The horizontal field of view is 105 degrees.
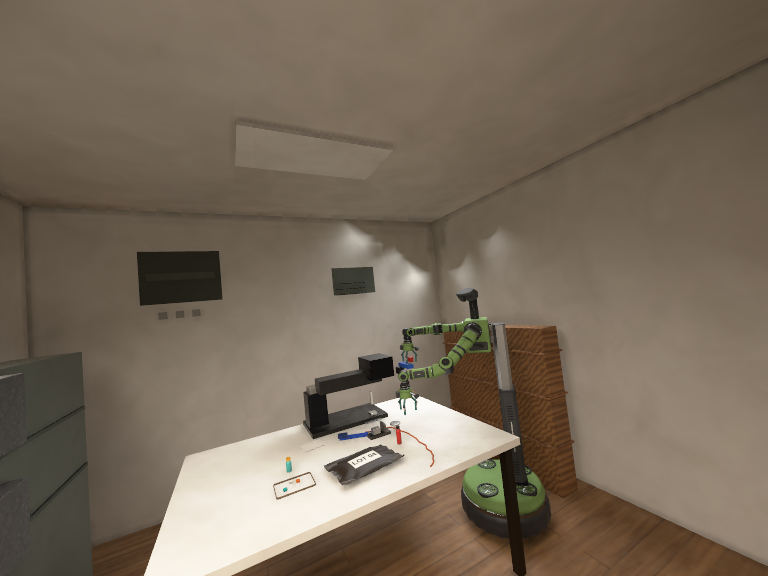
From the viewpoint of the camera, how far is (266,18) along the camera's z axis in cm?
99.8

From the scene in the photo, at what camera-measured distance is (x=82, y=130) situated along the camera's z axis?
145.2cm

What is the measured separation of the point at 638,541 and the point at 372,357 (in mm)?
1927

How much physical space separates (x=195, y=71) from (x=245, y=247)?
6.021ft

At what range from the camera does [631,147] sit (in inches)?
76.36

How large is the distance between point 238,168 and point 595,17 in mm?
1970

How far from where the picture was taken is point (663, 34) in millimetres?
1235

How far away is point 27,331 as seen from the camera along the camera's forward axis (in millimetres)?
2151

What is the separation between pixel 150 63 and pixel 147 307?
6.580ft

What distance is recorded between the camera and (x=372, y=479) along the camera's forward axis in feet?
4.625

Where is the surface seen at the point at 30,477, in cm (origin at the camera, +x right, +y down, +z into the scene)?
(-169.4, 90.8, 142.8)

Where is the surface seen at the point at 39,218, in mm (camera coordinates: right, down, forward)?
(-2583, -521, 2234)

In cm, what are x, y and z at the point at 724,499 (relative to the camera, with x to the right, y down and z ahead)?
(191.0, 118.6, 167.1)

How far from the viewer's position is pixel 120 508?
2.286 m

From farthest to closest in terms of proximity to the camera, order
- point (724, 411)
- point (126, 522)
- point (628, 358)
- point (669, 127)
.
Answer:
point (126, 522) > point (628, 358) > point (669, 127) > point (724, 411)

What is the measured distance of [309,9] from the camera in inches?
38.69

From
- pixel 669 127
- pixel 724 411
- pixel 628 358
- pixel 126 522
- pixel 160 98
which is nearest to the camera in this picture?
pixel 160 98

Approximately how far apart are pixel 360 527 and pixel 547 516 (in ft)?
4.116

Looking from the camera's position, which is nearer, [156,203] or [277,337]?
[156,203]

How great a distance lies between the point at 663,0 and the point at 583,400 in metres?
2.347

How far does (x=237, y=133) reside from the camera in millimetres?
1552

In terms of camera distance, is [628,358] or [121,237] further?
[121,237]

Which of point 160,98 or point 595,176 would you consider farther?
point 595,176
